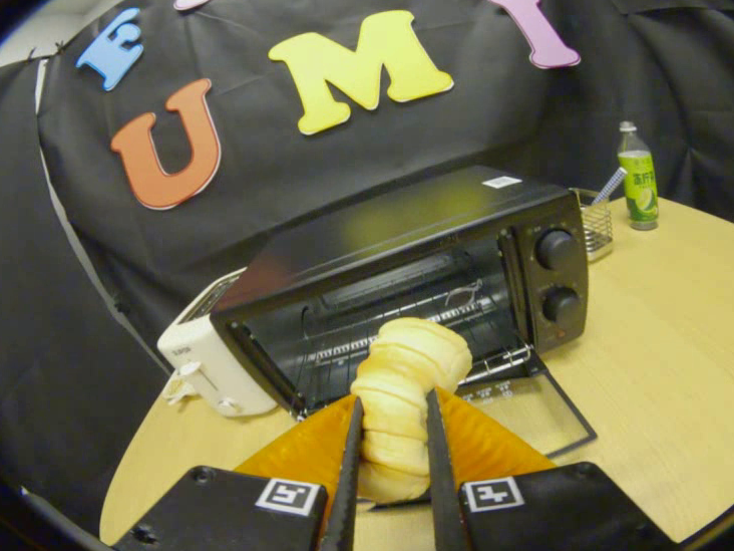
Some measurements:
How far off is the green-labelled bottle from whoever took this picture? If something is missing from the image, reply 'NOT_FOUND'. approximately 36.4 cm
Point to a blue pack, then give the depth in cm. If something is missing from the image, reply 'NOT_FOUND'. NOT_FOUND
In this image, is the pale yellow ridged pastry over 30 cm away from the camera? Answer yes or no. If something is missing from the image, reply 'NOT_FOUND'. no
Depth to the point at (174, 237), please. approximately 68.5 cm
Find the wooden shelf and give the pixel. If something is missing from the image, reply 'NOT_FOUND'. NOT_FOUND
